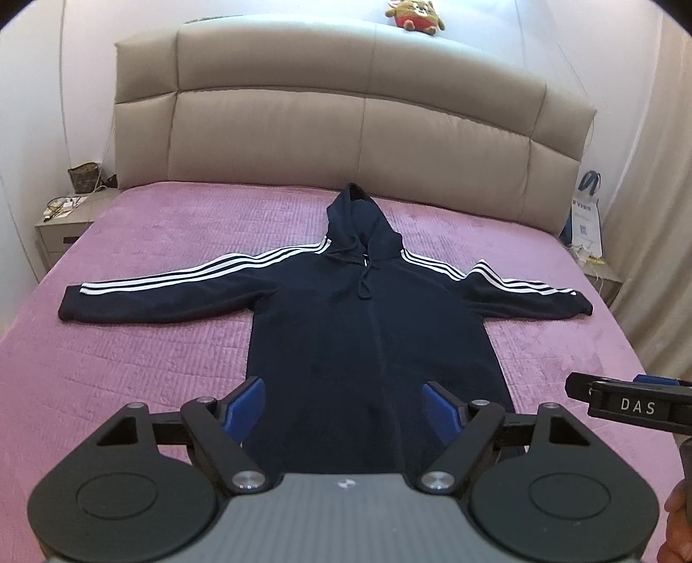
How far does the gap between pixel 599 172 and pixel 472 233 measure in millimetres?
1080

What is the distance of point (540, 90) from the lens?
0.853m

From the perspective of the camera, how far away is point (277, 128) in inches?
36.11

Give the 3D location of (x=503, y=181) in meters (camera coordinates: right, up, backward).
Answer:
(0.592, 0.484, -1.060)

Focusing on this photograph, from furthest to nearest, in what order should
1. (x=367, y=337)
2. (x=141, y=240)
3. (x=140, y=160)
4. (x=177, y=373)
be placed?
(x=140, y=160) > (x=141, y=240) > (x=367, y=337) > (x=177, y=373)

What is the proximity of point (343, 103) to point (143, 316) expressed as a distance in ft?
2.803

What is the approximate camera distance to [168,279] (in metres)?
0.639

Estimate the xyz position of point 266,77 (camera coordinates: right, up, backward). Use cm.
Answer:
(-25.9, 75.6, -84.2)

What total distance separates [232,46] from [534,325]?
122.7cm

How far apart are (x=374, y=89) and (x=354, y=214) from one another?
46.2cm

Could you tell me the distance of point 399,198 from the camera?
1.080m

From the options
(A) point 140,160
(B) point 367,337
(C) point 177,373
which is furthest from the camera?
(A) point 140,160

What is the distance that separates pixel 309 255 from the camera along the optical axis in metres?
0.752

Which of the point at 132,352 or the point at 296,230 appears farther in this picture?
the point at 296,230

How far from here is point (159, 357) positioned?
0.509 m

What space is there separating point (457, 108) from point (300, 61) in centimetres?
55.5

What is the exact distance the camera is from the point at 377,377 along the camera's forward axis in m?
0.552

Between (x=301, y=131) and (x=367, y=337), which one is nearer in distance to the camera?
(x=367, y=337)

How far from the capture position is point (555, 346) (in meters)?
0.681

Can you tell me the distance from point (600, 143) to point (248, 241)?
68.40 inches

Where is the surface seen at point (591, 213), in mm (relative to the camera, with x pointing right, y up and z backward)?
(1351, 531, -1361)

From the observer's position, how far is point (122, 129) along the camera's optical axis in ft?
2.742

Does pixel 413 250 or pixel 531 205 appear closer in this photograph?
pixel 413 250
